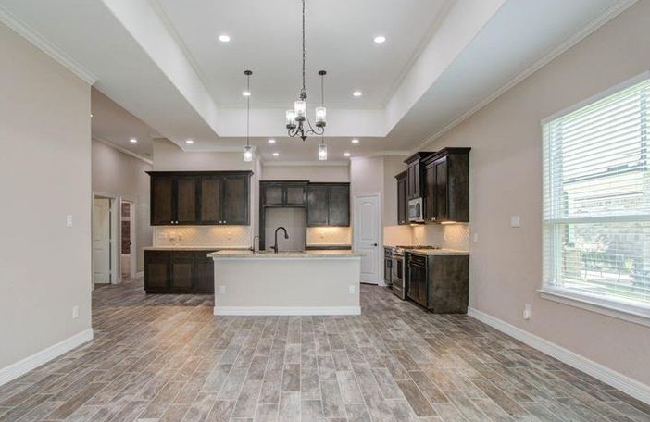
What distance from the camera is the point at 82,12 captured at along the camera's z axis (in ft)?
9.30

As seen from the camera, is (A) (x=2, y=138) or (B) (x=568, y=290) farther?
(B) (x=568, y=290)

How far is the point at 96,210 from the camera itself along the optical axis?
8.09 metres

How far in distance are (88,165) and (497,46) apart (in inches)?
181

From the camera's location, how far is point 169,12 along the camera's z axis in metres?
3.74

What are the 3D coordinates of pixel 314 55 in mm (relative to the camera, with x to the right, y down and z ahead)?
(-169, -2065, 4777)

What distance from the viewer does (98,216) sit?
812cm

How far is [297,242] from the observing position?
8.72 metres

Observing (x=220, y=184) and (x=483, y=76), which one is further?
(x=220, y=184)

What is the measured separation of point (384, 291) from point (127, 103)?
578 centimetres

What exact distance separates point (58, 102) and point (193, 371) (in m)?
3.07

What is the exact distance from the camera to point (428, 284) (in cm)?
540

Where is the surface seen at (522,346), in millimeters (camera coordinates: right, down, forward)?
(2176, 1520, 3925)

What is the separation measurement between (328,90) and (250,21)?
212 centimetres

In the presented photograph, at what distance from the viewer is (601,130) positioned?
10.9ft

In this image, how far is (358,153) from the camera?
825cm

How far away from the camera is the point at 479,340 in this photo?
4120mm

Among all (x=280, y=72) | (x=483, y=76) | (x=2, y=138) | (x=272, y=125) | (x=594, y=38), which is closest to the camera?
(x=2, y=138)

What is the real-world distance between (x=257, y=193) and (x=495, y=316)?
17.6 ft

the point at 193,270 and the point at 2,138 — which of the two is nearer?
the point at 2,138

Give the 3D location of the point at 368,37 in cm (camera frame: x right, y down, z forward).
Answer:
(50, -210, 441)

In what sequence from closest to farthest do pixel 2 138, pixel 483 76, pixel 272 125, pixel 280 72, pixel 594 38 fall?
pixel 2 138 < pixel 594 38 < pixel 483 76 < pixel 280 72 < pixel 272 125

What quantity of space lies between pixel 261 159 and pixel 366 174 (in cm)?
257
